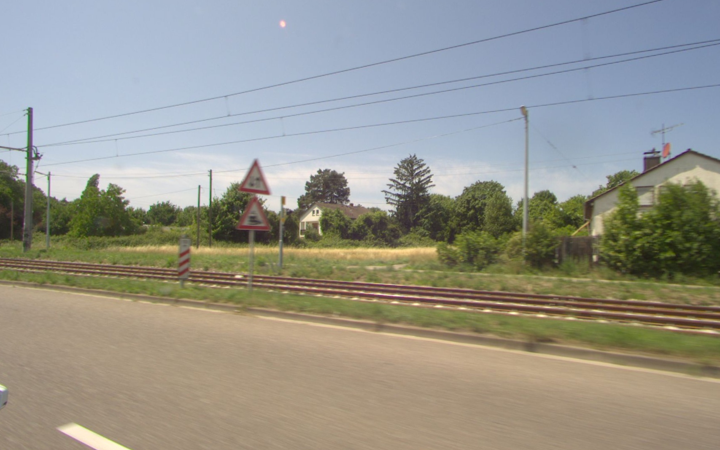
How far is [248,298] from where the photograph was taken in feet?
27.2

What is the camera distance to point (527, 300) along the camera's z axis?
11474 mm

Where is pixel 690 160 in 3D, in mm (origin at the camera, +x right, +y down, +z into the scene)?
(19893, -3747, 24221)

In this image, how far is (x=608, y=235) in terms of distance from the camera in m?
19.0

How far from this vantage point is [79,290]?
1114cm

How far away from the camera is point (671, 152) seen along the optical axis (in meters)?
25.4

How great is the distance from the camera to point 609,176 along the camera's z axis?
7577cm

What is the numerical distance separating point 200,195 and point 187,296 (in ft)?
111

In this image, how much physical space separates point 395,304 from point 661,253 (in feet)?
46.8

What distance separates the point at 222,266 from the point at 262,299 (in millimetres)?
13779

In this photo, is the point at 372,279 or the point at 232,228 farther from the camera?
the point at 232,228

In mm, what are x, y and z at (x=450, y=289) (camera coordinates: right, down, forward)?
(3107, 2124, 14102)

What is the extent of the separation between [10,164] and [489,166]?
79841mm

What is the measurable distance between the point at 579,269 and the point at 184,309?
723 inches

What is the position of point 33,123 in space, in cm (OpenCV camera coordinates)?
(-2431, -727, 3179)

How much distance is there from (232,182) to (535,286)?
60.1m

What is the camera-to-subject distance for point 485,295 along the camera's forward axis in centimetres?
1342

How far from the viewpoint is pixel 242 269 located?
2018 cm

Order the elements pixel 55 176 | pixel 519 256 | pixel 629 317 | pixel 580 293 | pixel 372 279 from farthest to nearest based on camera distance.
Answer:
1. pixel 55 176
2. pixel 519 256
3. pixel 372 279
4. pixel 580 293
5. pixel 629 317

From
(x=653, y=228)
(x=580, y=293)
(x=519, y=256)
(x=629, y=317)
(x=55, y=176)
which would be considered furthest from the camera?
(x=55, y=176)

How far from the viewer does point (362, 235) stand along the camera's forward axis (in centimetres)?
7623

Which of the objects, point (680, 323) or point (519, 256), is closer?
point (680, 323)

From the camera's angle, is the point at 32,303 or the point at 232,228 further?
the point at 232,228
